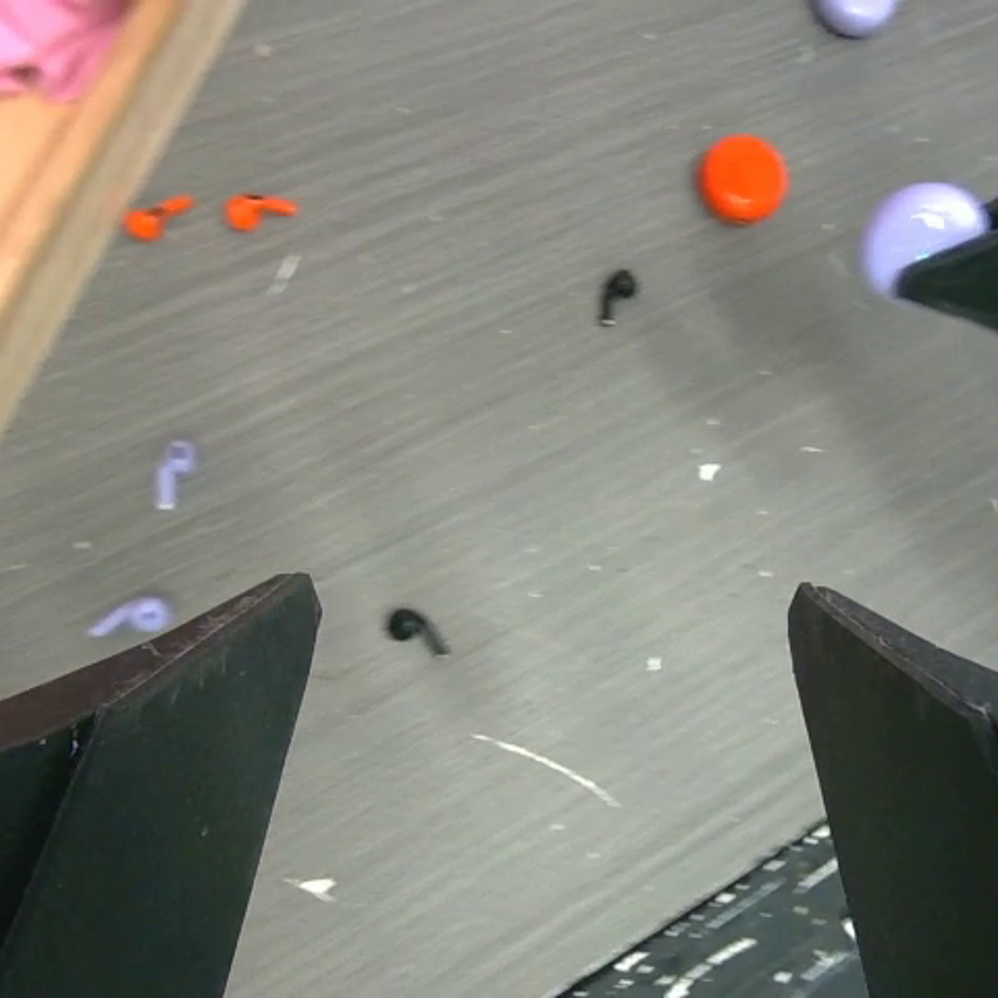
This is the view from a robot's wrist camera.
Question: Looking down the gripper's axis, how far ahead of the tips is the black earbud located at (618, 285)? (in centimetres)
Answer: 28.4

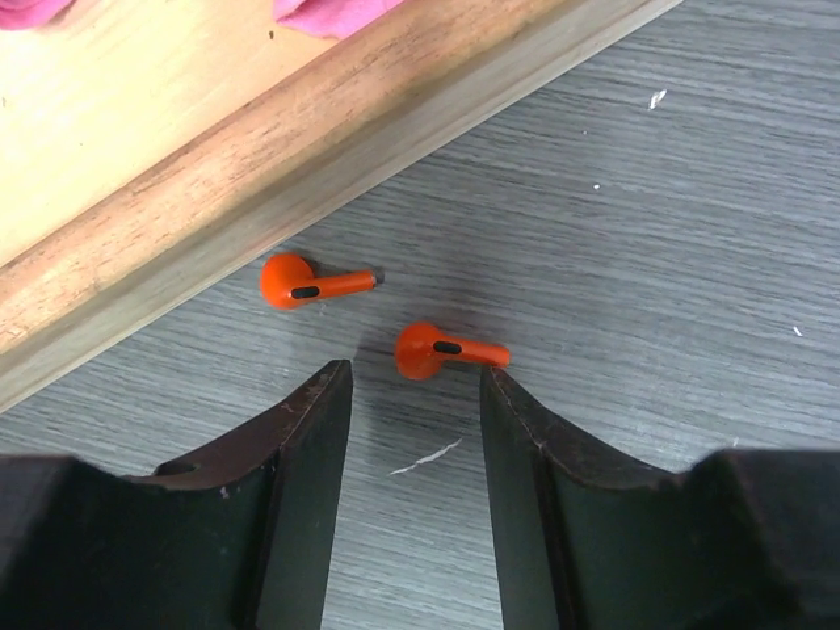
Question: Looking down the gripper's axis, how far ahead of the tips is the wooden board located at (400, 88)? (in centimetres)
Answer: 1.3

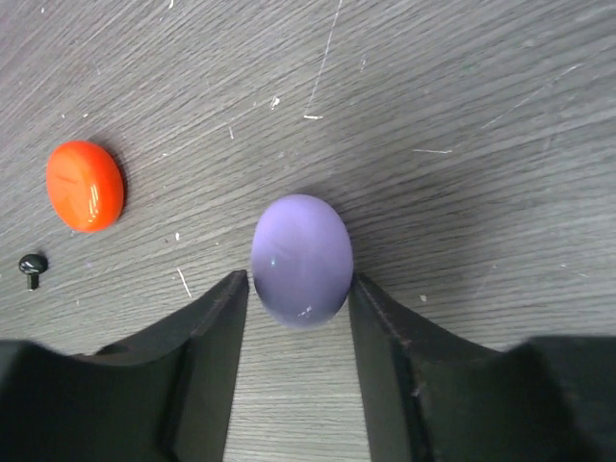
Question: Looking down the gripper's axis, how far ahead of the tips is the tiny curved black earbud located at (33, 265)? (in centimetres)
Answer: 6.5

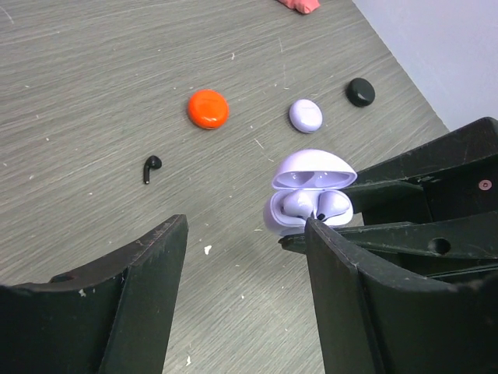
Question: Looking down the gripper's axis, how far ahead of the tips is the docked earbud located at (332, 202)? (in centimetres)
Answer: 1.2

